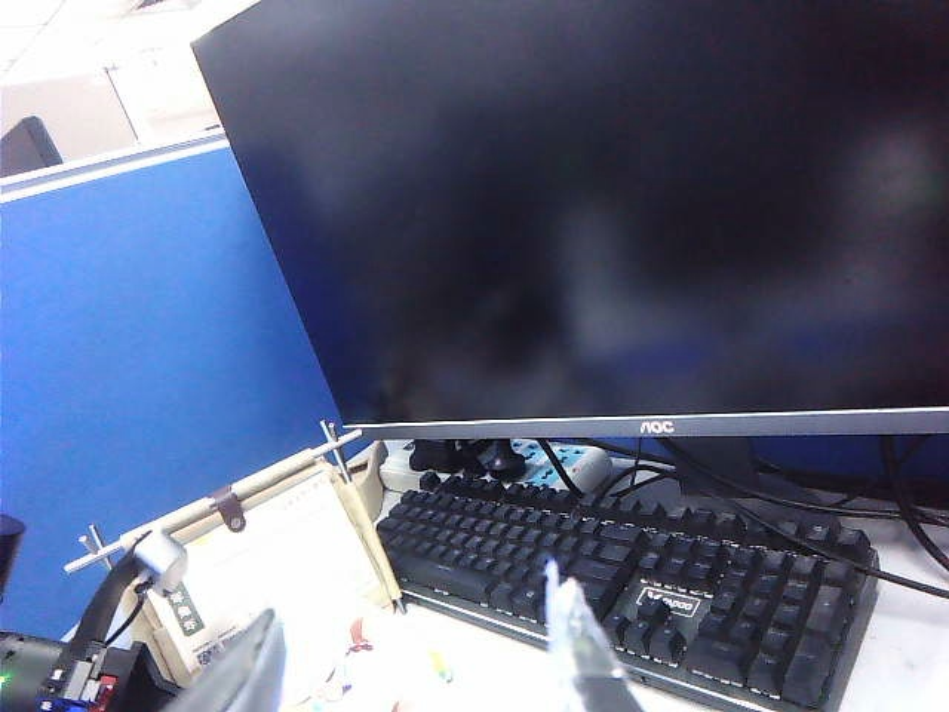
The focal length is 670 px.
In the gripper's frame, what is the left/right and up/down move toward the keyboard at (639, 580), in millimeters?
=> 114 millimeters to the right, 304 millimeters down
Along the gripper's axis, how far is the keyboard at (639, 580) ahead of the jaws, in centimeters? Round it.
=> approximately 26 centimeters
